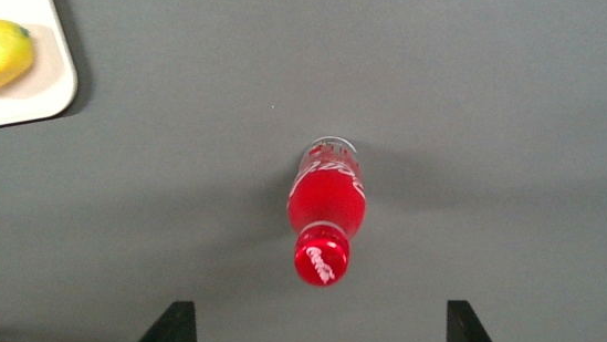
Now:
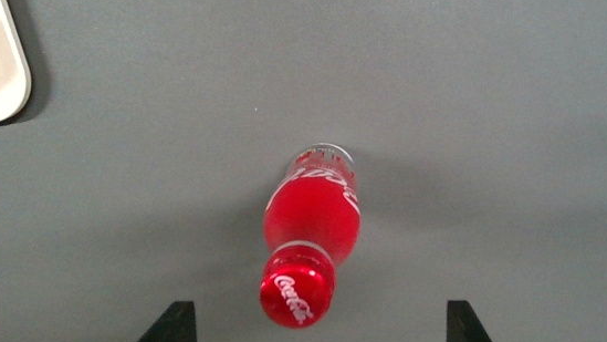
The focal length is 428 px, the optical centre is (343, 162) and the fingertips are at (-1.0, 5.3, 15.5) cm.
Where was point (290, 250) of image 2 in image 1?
[316, 228]
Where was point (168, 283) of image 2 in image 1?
[192, 255]
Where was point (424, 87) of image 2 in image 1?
[419, 89]
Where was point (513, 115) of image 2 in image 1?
[500, 112]
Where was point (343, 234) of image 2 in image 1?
[353, 216]
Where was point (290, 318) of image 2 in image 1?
[316, 278]
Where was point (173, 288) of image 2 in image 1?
[194, 258]
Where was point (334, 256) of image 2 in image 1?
[348, 233]
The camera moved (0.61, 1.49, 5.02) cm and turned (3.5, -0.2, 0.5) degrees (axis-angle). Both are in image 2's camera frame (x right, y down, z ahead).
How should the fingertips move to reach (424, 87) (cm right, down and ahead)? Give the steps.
In image 1: (419, 89)
Lens distortion: small
With the camera's turn undone = (419, 89) rotated by (-3.5, 0.2, -0.5) degrees = (419, 115)
Disparity in y = 115 − 87 = 28 px
Pixels from centre = 115 − 162 = -47 px
Depth = (focal length × move down − pixels from centre × move ahead) / disparity = (428 × 1.49 − (-47) × 5.02) / 28 = (637.72 − (-235.94)) / 28 = 873.66 / 28 = 31.2 cm
Right of the camera = (x − centre x) × depth / focal length = (424 − 343) × 31.2 / 428 = 5.9 cm
Down from the camera = (y − centre y) × depth / focal length = (87 − 162) × 31.2 / 428 = -5.5 cm
From the fingertips = (right, down, depth) − fingertips = (5.9, -5.5, 31.2) − (-1.0, 5.3, 15.5) = (6.9, -10.8, 15.7) cm
Is that point where the fingertips would close? no
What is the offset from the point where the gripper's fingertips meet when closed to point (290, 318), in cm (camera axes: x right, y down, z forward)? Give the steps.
In image 1: (316, 278)
Lens distortion: small
With the camera's turn undone = (316, 278) rotated by (-3.5, 0.2, -0.5) degrees = (318, 307)
Disparity in x = 318 − 290 = 28 px
Pixels from centre = 318 − 343 = -25 px
Depth = (focal length × move right − pixels from centre × move ahead) / disparity = (428 × 0.61 − (-25) × 5.02) / 28 = (261.08 − (-125.5)) / 28 = 386.58 / 28 = 13.8 cm
Right of the camera = (x − centre x) × depth / focal length = (290 − 343) × 13.8 / 428 = -1.7 cm
Down from the camera = (y − centre y) × depth / focal length = (318 − 162) × 13.8 / 428 = 5.0 cm
From the fingertips = (right, down, depth) − fingertips = (-1.7, 5.0, 13.8) − (-1.0, 5.3, 15.5) = (-0.7, -0.3, -1.7) cm
Is that point where the fingertips would close? yes
